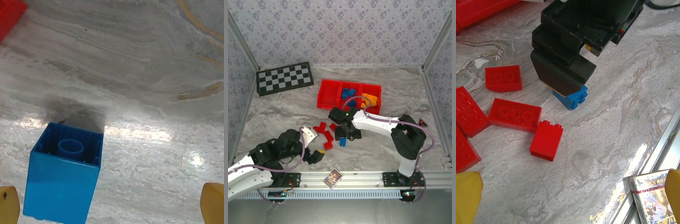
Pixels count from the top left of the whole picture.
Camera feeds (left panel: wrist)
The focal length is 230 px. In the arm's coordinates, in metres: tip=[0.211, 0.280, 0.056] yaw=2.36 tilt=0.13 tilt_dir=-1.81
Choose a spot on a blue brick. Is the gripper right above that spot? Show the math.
Blue brick: at (63, 183)
Going straight down, the gripper lands at: (114, 148)
Error right in the image ≈ -0.022 m
Error up in the image ≈ -0.001 m
Image right, in the arm's axes = (cos(yaw), sin(yaw)) = (cos(2.36), sin(2.36)) = (-0.710, 0.704)
Image up, in the arm's axes = (-sin(yaw), cos(yaw)) = (-0.704, -0.710)
Move = error right × image right + error up × image up = -0.022 × (-0.710, 0.704) + (-0.001) × (-0.704, -0.710) = (0.016, -0.015) m
New position = tip + move = (0.211, 0.280) + (0.016, -0.015) = (0.227, 0.265) m
Length of the move = √(0.016² + (-0.015)²) = 0.022 m
Lined up (within 0.02 m)? 0.022 ≥ 0.02, so no
